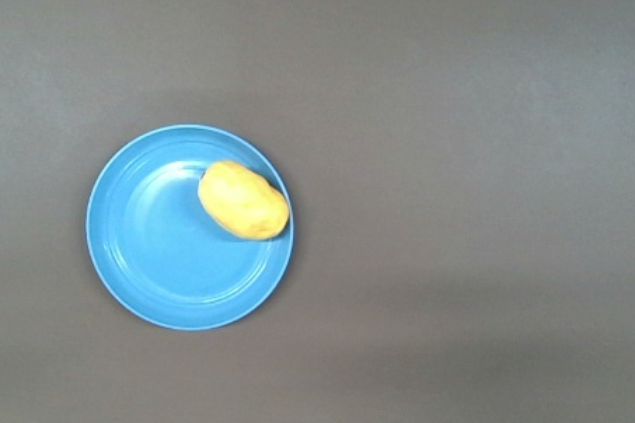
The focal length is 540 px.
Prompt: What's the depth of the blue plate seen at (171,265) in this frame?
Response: 54.5 cm

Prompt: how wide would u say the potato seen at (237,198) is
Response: 5.6 cm

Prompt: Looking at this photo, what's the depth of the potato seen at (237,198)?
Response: 48.6 cm

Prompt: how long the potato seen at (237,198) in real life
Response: 8.6 cm

